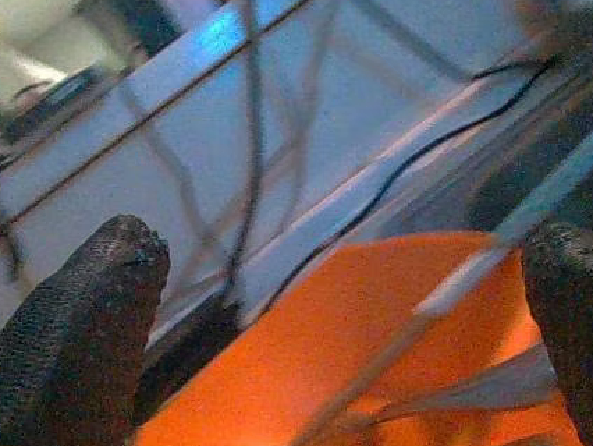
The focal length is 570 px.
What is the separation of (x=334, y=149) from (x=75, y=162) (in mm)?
232

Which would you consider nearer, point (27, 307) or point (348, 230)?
point (27, 307)

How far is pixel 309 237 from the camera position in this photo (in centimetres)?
53.4

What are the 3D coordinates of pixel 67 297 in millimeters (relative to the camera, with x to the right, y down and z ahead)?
(-30, 10, 74)

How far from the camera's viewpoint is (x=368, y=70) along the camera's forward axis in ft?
1.720

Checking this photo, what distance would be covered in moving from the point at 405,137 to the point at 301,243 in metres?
0.145

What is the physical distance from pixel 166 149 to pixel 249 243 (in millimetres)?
116

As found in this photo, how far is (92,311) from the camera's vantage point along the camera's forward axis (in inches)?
2.84

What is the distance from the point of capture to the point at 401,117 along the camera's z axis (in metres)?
0.543

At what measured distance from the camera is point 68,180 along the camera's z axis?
0.488m

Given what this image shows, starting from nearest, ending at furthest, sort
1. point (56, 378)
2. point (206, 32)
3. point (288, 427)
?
point (56, 378) → point (288, 427) → point (206, 32)

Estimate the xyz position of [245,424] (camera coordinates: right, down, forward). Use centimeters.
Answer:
(-2.5, 10.1, 28.5)

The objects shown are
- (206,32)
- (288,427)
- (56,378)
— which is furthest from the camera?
(206,32)

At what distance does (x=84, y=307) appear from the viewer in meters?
0.072

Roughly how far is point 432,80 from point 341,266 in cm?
29.7

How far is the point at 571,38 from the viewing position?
0.478 meters

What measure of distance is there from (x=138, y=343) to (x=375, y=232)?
0.411 metres

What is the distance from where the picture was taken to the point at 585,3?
56.2 centimetres

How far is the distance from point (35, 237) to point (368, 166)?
1.019 feet

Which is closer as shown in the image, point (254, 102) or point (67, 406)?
point (67, 406)

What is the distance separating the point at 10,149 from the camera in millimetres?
440

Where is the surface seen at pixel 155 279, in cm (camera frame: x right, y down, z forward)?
(-2.3, 0.9, 9.4)
